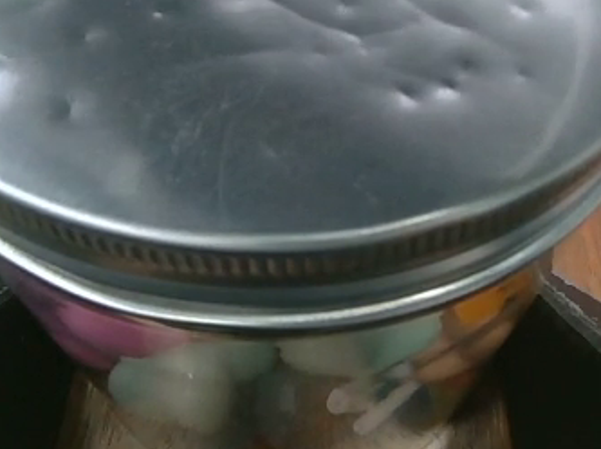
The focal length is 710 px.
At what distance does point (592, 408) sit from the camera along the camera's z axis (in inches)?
3.73

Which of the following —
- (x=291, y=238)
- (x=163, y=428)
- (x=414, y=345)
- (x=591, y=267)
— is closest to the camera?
(x=291, y=238)

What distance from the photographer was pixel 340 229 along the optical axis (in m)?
0.051

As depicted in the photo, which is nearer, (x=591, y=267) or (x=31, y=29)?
(x=31, y=29)

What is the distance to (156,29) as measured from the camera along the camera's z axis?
0.195 ft

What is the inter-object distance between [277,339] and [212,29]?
0.028 meters

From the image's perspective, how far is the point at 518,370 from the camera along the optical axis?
0.128m

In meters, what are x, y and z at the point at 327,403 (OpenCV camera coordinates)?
(0.003, 0.020, 0.084)

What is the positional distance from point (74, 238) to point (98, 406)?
0.097 metres

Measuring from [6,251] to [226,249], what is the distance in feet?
0.075

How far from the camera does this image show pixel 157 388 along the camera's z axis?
87 millimetres

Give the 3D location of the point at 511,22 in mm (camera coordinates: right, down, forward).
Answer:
(19, -18, 60)

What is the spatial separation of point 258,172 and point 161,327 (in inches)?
0.76

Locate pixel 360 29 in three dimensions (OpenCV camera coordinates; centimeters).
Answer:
(0.5, -1.7, 6.0)

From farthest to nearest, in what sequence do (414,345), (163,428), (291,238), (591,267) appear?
1. (591,267)
2. (163,428)
3. (414,345)
4. (291,238)

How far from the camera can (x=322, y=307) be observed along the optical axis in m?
0.059

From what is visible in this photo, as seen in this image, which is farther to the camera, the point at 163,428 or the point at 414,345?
the point at 163,428

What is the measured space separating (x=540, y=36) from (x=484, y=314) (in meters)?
0.031

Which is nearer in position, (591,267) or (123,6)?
(123,6)

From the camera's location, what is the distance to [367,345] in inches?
2.69

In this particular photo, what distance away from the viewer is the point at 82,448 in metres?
0.139

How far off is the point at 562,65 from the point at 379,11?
16 mm

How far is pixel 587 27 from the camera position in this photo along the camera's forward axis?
0.059 metres
